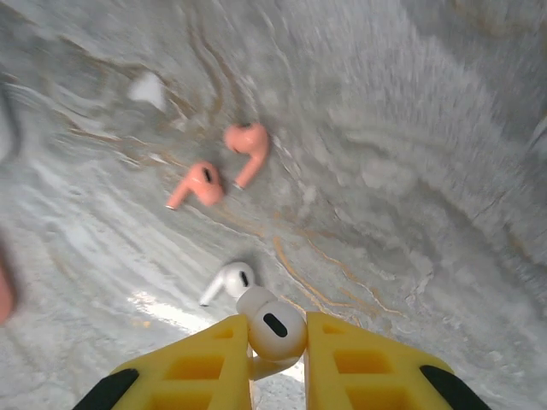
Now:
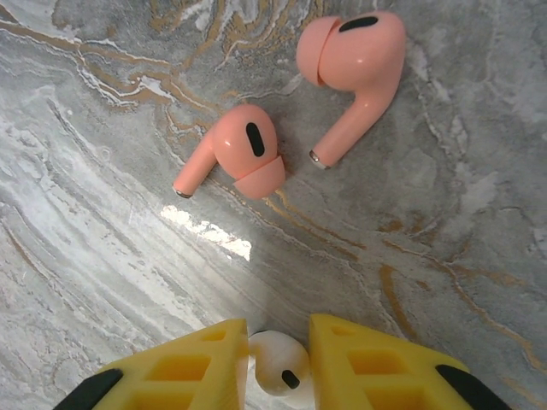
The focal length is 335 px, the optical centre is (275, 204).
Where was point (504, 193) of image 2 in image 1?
[319, 193]
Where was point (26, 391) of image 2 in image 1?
[40, 380]
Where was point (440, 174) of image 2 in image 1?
[292, 187]
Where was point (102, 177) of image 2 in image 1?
[121, 208]
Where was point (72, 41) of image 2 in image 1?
[112, 137]
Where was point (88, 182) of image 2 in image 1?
[112, 212]
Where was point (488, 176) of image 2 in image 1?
[311, 186]
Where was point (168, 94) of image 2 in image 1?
[163, 161]
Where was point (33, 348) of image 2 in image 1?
[54, 339]
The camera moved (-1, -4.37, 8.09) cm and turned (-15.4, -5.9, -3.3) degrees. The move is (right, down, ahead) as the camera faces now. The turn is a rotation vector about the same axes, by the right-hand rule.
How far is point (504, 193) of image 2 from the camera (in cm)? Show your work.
Same point in image 1: (319, 193)
Lens distortion: small
Without the rotation = (319, 193) rotated by (15.4, 5.9, 3.3) degrees = (361, 102)
Disparity in x = 361 - 504 = -143 px
Pixels from centre = 361 - 275 = 86 px
Depth = (focal length * move right - pixels from centre * move ahead) / disparity = (335 * (-1) - 86 * 8.09) / (-143) = (-335 - 695.74) / (-143) = -1030.74 / (-143) = 7.2 cm
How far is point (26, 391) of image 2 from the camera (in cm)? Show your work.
Same point in image 1: (40, 380)
Lens distortion: small
Without the rotation = (40, 380) rotated by (15.4, 5.9, 3.3) degrees = (100, 260)
Disparity in y = 260 - 391 = -131 px
Pixels from centre = 260 - 204 = 56 px
Depth = (focal length * move down - pixels from centre * move ahead) / disparity = (335 * (-4.37) - 56 * 8.09) / (-131) = (-1463.95 - 453.04) / (-131) = -1916.99 / (-131) = 14.6 cm
